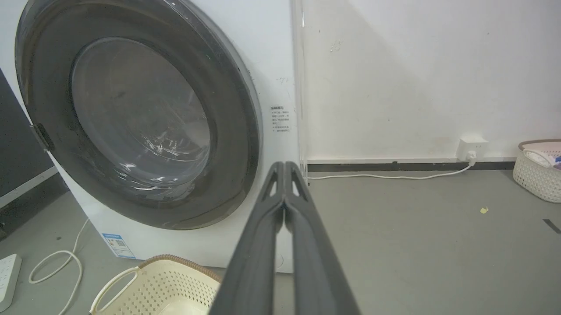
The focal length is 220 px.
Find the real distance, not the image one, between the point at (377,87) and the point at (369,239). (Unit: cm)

~56.1 centimeters

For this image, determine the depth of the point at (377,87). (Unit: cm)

~82.8 centimeters

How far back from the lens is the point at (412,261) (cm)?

~60.6 centimeters

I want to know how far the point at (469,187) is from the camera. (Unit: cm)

~84.1 centimeters

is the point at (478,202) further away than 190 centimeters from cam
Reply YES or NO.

NO

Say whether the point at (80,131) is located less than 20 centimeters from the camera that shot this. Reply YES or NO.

NO

